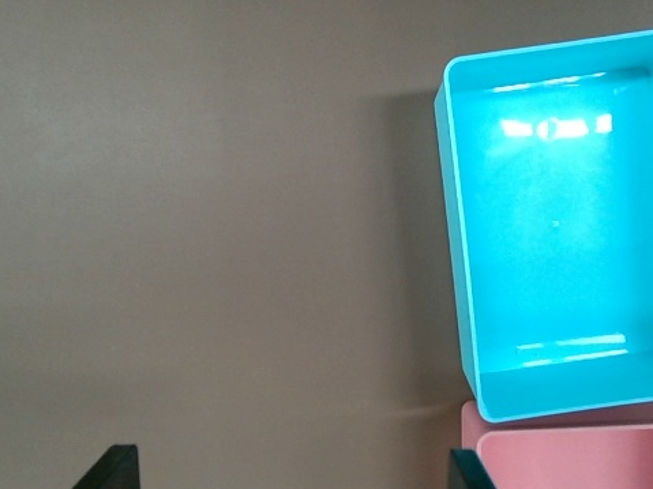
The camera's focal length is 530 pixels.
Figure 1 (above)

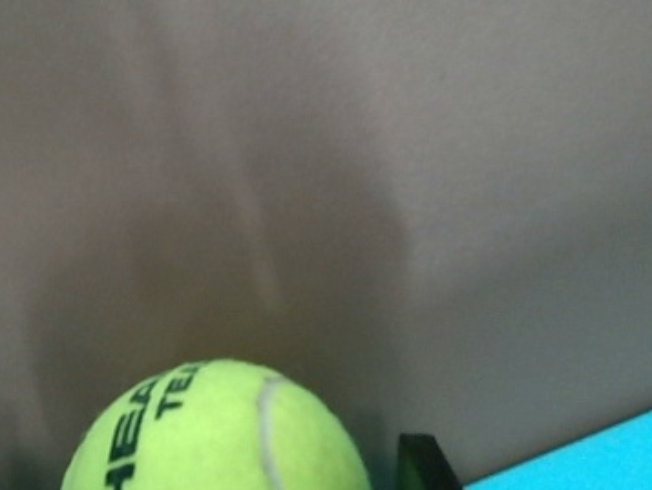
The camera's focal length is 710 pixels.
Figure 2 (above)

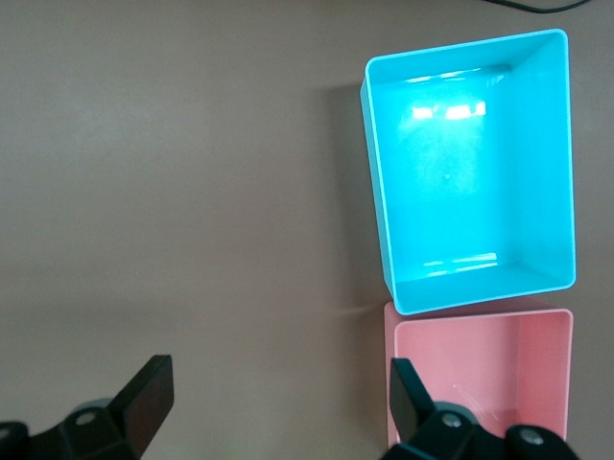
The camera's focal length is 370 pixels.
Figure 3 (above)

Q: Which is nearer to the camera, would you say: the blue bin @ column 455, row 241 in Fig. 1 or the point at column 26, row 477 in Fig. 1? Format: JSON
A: {"value": "blue bin @ column 455, row 241 in Fig. 1"}
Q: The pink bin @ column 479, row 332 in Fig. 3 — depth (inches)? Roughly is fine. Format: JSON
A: {"value_in": 23}
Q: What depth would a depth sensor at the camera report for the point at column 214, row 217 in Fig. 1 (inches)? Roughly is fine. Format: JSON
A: {"value_in": 22}
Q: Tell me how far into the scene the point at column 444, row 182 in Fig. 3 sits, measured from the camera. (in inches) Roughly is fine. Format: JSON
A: {"value_in": 22}
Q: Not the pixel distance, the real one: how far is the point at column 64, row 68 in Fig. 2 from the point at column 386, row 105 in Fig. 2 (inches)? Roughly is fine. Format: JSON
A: {"value_in": 3}
